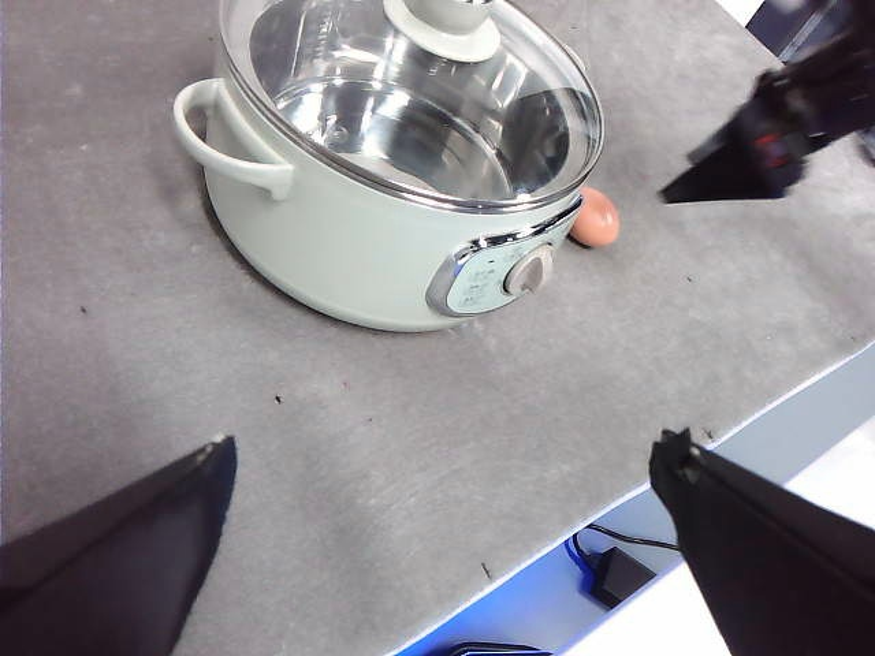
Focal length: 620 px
Taken left-right from the claw, the knob @ (x=533, y=269) is located 5.3 cm to the right.
The egg sits 44.5 cm from the gripper's fingertips.
To bring the jaws onto the lid vertically in the wrist view, the gripper should travel 3.6 cm up.
Along where the gripper points, the separation between its tips and the knob @ (x=533, y=269) is 25.6 cm.
Aligning the TCP with the lid requires a shift to the left.
The gripper's remaining advance to be level with the lid is 40.4 cm.
